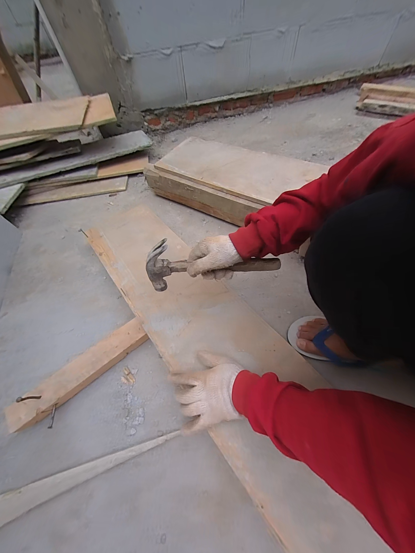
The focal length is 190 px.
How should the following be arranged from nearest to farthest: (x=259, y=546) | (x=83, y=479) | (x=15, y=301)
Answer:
(x=259, y=546)
(x=83, y=479)
(x=15, y=301)

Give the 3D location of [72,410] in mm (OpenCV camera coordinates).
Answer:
(-300, 299, 421)

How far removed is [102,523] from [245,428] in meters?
0.299

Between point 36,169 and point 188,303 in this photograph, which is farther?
point 36,169

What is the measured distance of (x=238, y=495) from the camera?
335 mm

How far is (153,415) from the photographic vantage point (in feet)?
1.336

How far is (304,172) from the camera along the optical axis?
1.906 ft

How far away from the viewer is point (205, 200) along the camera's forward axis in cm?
65.9

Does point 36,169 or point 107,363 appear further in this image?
point 36,169

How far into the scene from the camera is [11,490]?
35.4cm

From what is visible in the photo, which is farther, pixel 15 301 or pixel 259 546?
pixel 15 301

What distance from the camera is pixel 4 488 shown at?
1.172ft

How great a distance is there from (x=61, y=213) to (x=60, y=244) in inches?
6.68

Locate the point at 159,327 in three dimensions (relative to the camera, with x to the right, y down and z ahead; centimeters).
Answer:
(-11.4, 12.4, 45.4)

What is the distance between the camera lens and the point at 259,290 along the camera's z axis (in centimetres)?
54.6

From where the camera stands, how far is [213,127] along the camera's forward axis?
109.5 cm

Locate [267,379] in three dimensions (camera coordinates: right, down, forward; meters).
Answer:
(0.098, 0.168, 0.308)

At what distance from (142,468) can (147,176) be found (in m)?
0.857

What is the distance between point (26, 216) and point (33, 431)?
78.1cm

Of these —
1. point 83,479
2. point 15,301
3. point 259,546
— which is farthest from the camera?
point 15,301

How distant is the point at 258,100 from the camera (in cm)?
109.0

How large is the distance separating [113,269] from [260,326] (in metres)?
0.437

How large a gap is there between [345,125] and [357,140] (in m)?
0.192
